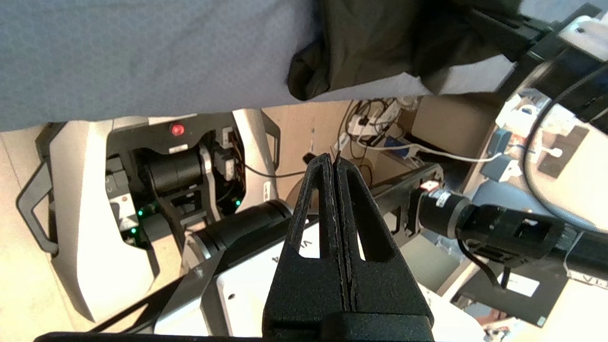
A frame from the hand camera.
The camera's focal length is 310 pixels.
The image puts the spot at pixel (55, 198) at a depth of 570 mm.
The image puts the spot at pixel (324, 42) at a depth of 346 mm.
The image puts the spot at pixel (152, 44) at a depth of 265 mm.
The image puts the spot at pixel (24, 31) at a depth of 213 mm.
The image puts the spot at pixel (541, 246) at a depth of 447 mm.
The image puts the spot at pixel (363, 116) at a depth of 1403 mm.
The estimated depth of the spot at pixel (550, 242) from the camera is 442 mm.
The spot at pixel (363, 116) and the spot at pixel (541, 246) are 1027 mm apart.
